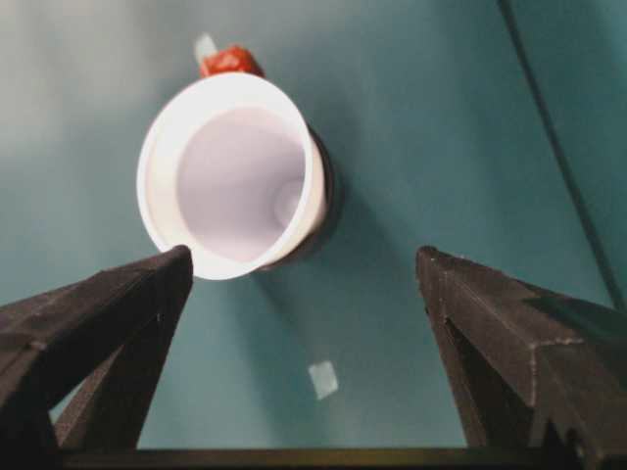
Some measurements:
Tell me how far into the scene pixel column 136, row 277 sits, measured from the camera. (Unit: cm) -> Its depth is about 9.4 cm.
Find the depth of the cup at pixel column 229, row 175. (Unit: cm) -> Somewhere near 29.4 cm.
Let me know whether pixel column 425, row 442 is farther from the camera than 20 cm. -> yes
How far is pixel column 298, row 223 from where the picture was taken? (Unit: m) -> Its depth is about 0.243 m.
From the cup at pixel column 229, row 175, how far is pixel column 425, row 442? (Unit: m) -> Straight line: 0.170 m.
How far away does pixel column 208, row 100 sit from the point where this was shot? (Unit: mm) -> Pixel column 208, row 100 sits about 256 mm away.
